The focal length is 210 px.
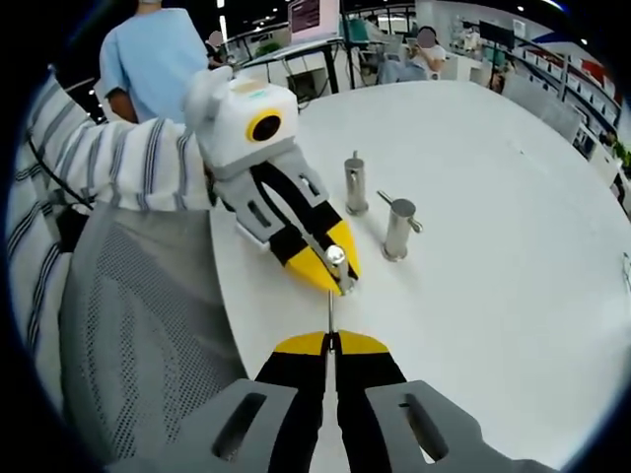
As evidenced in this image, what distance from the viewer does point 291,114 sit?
127 millimetres

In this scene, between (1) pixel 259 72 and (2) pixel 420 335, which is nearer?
(2) pixel 420 335

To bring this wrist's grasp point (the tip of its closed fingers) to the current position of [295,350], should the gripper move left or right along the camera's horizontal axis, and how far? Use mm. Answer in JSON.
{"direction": "left", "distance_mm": 18}

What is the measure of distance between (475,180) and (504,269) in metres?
0.142

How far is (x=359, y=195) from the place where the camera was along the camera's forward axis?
0.694 feet

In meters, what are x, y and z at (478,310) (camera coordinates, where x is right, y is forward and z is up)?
(0.143, 0.149, -0.066)

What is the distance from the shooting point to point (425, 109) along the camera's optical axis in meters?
0.386

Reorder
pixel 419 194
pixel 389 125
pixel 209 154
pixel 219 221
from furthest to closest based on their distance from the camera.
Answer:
pixel 389 125 > pixel 219 221 > pixel 419 194 > pixel 209 154

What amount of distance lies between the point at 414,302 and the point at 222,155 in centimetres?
19.2

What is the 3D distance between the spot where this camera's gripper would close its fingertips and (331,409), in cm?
7.5

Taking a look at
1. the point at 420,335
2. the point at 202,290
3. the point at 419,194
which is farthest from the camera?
the point at 419,194

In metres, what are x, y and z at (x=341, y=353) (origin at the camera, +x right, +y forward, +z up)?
(0.007, 0.083, -0.050)

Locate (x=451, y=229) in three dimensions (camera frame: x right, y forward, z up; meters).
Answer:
(0.139, 0.203, 0.012)

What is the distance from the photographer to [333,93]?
776mm

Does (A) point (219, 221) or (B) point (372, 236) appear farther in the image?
(A) point (219, 221)

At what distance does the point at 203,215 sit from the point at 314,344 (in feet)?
0.949

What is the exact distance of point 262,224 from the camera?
153mm

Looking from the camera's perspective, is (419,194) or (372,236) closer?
(372,236)

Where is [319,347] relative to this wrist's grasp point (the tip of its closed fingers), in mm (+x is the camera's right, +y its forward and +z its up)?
(-7, -38, 12)

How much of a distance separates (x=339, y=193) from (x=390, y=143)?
0.481 ft

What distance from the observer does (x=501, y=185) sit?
0.743ft

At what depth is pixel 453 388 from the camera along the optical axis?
0.117 meters

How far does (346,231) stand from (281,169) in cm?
7.5

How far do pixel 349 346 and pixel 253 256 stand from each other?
0.546ft

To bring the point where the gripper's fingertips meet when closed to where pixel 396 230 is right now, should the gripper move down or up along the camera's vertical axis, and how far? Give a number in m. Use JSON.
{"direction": "up", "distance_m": 0.070}

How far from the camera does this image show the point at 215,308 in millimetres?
206

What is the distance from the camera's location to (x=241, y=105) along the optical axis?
9.8cm
